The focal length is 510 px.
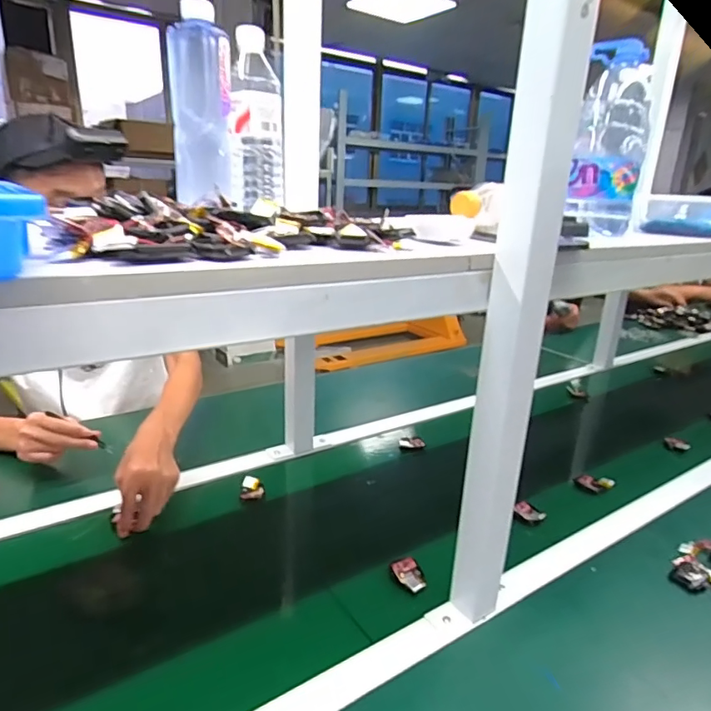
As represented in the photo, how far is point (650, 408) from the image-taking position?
3.965 ft

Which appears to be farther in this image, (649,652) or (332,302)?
(649,652)

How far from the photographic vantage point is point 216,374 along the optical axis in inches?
111.40

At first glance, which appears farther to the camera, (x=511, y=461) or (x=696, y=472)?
(x=696, y=472)

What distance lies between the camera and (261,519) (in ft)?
3.446

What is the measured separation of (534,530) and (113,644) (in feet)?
3.054

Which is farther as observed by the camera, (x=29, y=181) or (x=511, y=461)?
(x=29, y=181)

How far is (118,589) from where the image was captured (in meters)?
1.114

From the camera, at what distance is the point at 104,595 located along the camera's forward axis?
110.1cm

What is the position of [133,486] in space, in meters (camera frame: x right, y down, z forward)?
(-0.299, 0.176, 0.684)

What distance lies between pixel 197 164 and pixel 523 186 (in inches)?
13.81

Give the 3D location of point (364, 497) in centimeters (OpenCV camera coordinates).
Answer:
(1.6, 26.7, 95.4)

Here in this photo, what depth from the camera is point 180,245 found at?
0.340 m

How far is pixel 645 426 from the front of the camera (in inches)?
47.46

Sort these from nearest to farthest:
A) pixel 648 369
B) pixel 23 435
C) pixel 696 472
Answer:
pixel 23 435 → pixel 696 472 → pixel 648 369

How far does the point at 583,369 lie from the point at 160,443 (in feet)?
3.528

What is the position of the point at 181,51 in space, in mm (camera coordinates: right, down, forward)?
(-180, -315, 526)

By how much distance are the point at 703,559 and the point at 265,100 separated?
802 millimetres

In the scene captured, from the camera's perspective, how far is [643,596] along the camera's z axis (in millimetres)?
605

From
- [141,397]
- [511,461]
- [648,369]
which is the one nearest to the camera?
[511,461]

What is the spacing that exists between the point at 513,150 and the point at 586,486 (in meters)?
0.597

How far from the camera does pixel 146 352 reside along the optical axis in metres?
0.333

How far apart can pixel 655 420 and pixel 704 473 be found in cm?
27.9
